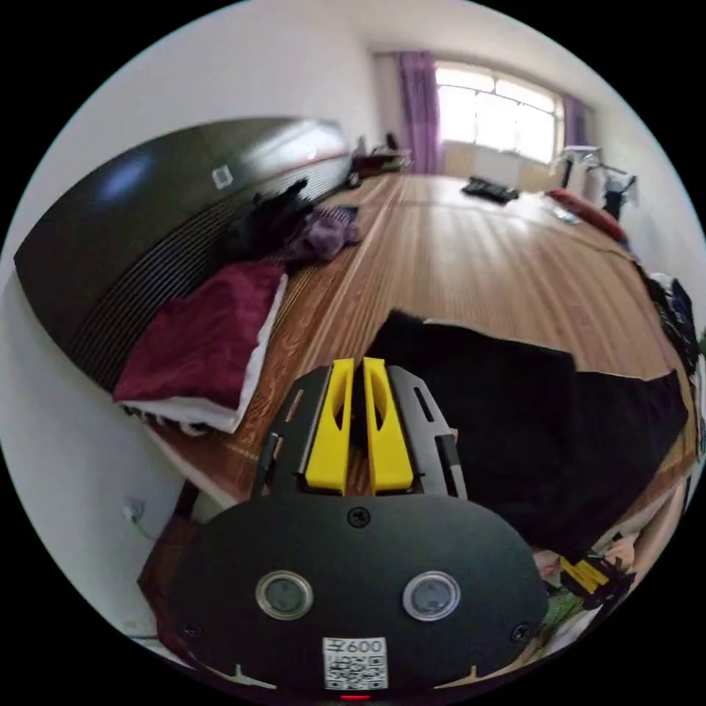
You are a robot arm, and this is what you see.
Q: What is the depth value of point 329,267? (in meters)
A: about 0.787m
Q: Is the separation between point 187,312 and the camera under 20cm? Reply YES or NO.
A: NO
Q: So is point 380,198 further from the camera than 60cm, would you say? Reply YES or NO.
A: YES
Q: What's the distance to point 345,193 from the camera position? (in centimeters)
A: about 174.4cm
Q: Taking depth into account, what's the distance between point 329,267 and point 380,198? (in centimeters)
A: about 106.3cm
